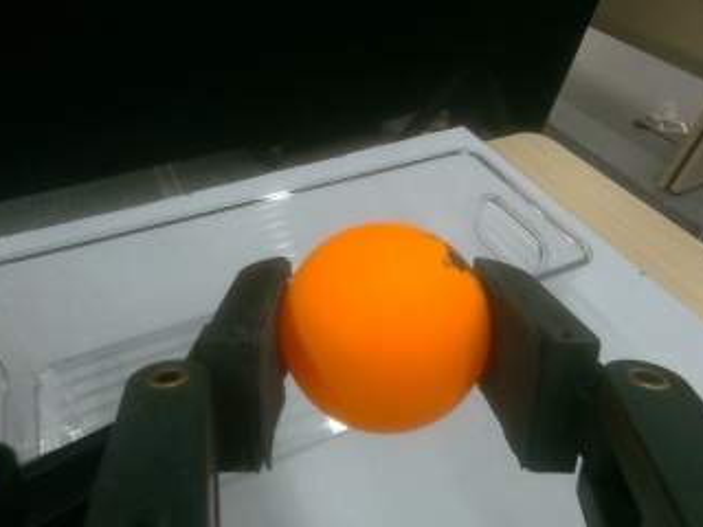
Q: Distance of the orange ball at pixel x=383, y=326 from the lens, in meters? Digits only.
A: 0.070
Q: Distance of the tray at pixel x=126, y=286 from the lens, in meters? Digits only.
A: 0.230
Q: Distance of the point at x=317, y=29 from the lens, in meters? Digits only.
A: 1.151
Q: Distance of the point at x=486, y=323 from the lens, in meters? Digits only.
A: 0.080
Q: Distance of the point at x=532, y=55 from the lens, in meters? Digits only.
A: 1.215
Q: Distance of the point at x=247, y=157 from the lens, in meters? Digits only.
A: 1.517
